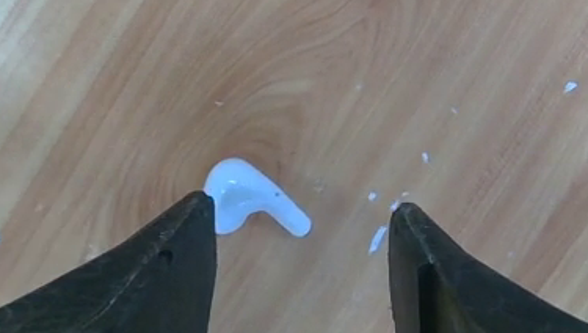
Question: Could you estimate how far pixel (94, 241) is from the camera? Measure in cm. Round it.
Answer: 17 centimetres

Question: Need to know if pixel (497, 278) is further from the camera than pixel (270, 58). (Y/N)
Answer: N

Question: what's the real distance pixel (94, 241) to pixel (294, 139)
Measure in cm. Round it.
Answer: 6 centimetres

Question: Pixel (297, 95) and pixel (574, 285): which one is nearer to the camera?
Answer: pixel (297, 95)

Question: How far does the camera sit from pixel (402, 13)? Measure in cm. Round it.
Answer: 17 centimetres

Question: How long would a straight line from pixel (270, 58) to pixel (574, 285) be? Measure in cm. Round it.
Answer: 13 centimetres

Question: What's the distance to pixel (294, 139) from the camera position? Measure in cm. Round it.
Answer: 17 centimetres

